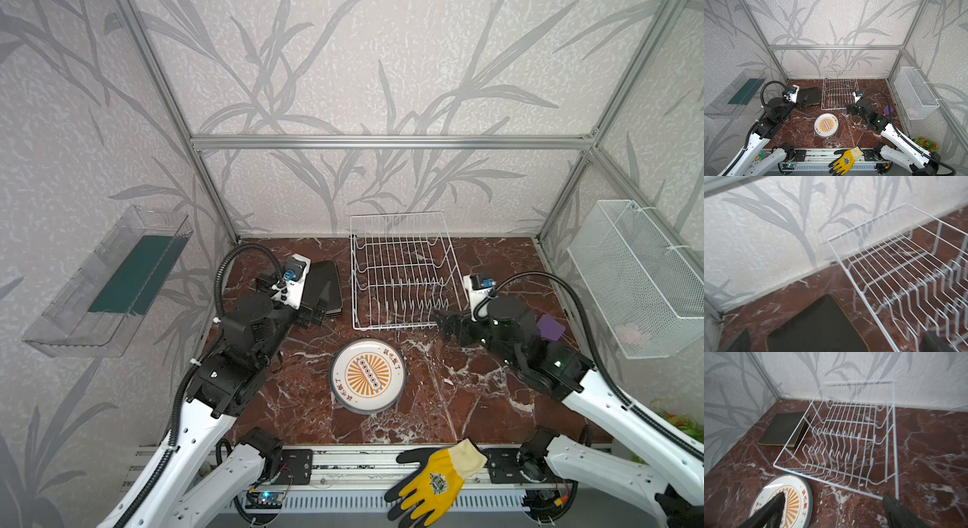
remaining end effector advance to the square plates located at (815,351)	19.6cm
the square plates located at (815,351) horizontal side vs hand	Left
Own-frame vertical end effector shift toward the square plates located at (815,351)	Down
